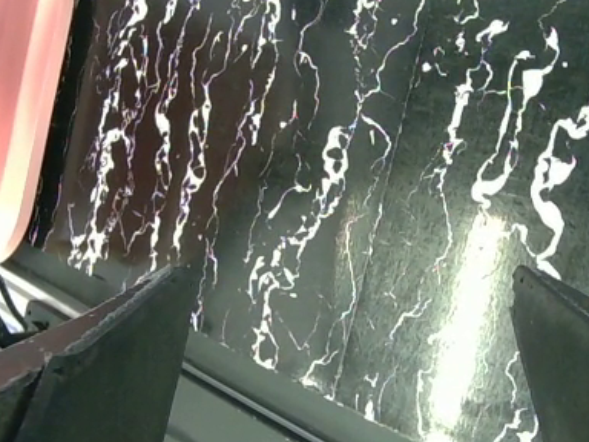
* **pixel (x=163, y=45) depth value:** 61.5 cm
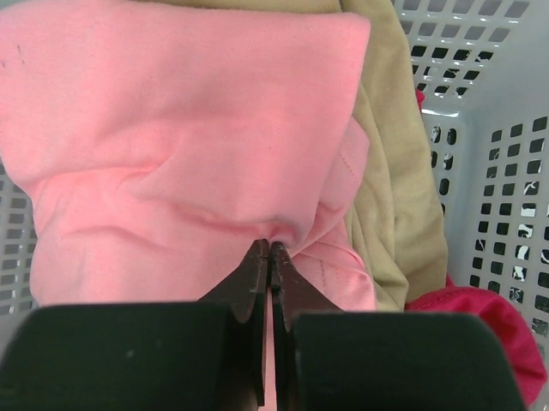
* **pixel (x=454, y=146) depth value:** 20.3 cm
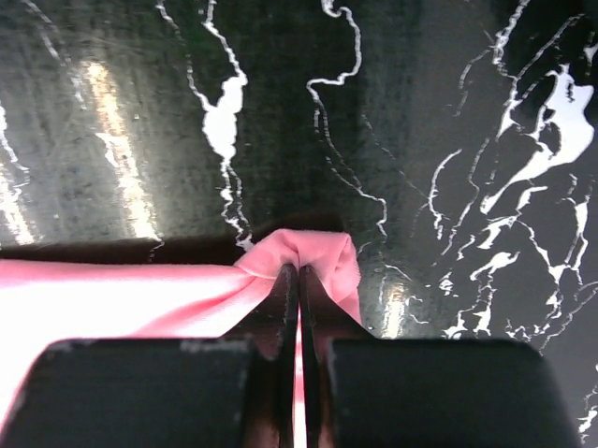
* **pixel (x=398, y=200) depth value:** 14.5 cm
